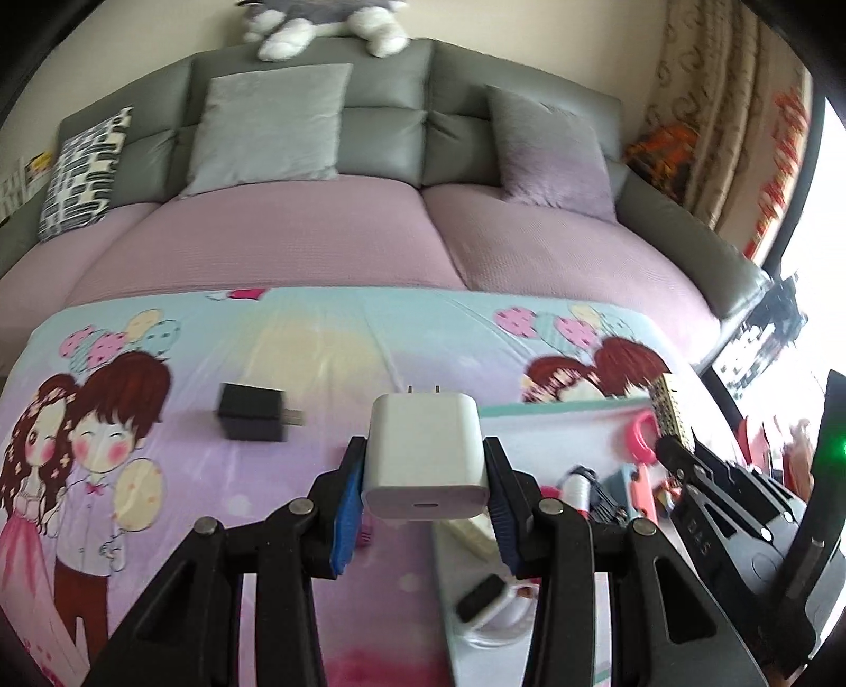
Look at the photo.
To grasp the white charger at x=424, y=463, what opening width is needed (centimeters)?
About 3.9cm
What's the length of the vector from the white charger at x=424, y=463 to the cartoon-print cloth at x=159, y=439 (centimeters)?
About 25.5cm
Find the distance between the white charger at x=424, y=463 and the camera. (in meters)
About 0.101m
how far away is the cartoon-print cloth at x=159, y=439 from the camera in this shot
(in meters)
About 0.209m
